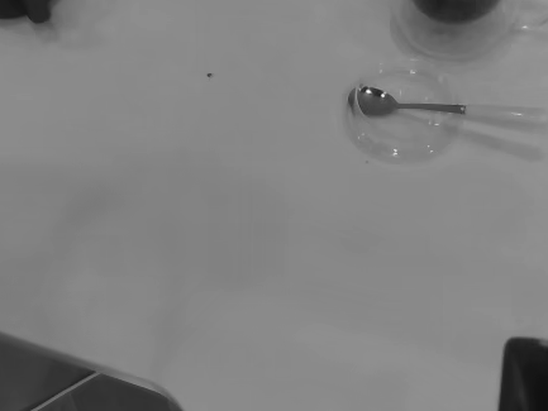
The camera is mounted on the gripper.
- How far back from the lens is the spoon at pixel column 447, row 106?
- Approx. 568 mm
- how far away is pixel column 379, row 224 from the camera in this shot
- Approx. 524 mm
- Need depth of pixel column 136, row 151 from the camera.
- Approx. 568 mm
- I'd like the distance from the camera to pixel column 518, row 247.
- Approx. 508 mm
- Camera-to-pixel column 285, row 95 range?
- Approx. 584 mm
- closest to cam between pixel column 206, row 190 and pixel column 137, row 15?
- Pixel column 206, row 190
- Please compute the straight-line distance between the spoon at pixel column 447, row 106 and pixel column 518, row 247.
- Approx. 122 mm
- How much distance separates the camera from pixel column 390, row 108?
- Approx. 571 mm
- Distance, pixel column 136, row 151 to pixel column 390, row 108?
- Approx. 191 mm
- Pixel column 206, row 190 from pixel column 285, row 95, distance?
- Approx. 100 mm
